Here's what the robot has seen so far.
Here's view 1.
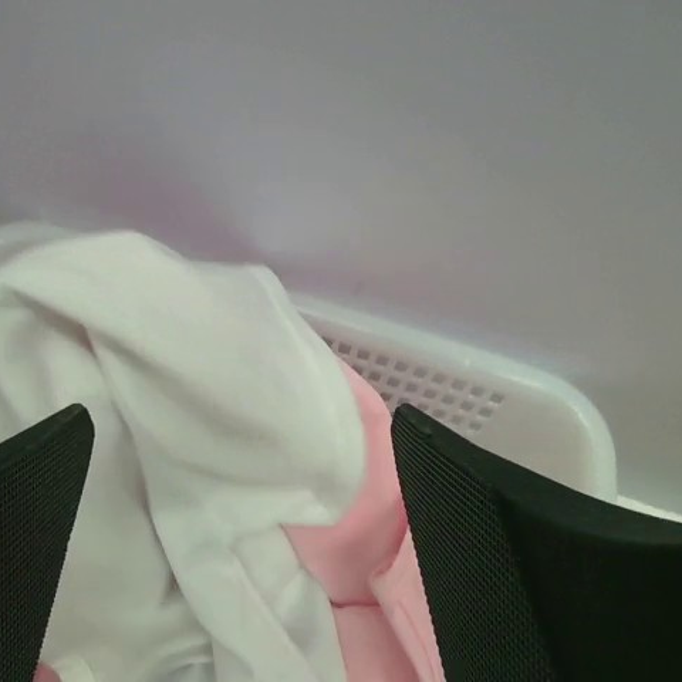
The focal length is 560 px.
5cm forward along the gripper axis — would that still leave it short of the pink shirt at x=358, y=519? no
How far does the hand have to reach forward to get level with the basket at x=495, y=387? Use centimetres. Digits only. 8.3
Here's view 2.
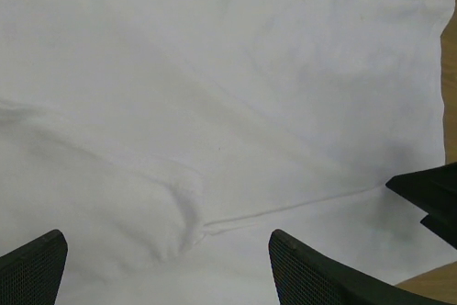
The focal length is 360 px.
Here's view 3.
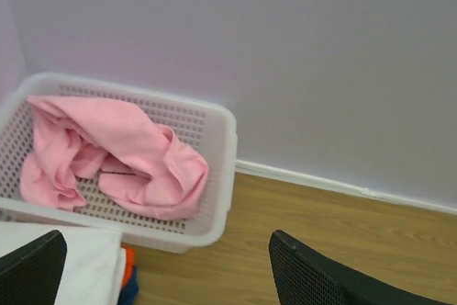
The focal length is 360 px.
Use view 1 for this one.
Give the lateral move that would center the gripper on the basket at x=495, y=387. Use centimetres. right 12.4
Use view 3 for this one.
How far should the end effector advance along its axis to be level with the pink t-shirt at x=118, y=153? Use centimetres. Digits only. 31.8
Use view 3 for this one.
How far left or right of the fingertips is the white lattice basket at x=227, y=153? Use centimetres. right 7.4
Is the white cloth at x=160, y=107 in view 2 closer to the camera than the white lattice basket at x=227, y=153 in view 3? yes
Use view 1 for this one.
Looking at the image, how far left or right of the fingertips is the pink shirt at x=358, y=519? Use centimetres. right 5.0
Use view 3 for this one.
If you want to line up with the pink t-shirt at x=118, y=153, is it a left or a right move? left
